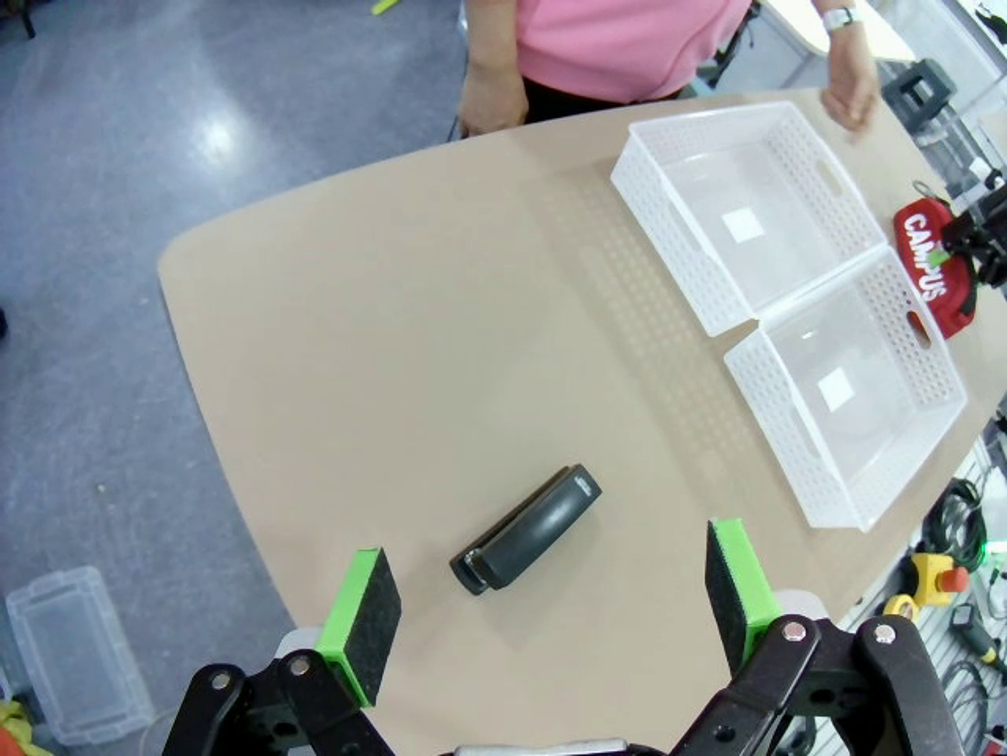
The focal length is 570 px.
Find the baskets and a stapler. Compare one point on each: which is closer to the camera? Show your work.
Baskets: at (770, 427), depth: about 49.9 cm
Stapler: at (529, 528), depth: about 37.9 cm
Compare the depths: 37.9 < 49.9
Closer to the camera: stapler
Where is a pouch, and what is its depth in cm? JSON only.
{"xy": [929, 268], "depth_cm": 63.1}
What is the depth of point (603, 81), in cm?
64.9
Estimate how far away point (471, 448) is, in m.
0.435
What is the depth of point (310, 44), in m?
1.646
